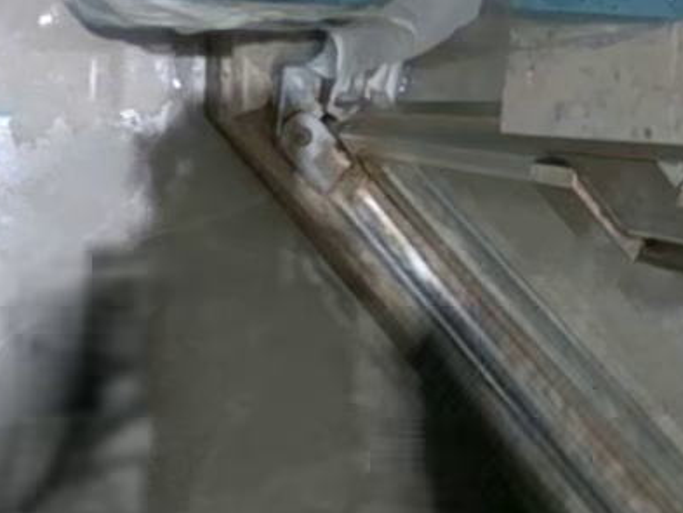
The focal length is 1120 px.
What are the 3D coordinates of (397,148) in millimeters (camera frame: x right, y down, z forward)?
(18, -38, 421)

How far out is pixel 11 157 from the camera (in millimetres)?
503

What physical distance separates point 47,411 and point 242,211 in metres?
0.134

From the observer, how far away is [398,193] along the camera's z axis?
48.8 cm

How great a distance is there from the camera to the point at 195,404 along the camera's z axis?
0.543 metres

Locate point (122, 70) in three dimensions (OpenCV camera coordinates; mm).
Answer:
(-101, -85, 512)

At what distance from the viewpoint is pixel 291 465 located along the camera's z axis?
21.99 inches

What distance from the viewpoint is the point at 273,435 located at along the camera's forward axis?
0.555m

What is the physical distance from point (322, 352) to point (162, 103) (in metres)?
0.144

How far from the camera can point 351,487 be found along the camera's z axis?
1.863 feet

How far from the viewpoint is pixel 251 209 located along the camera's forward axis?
0.541 m

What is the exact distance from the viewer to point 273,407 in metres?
0.554

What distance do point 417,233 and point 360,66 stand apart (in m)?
0.097
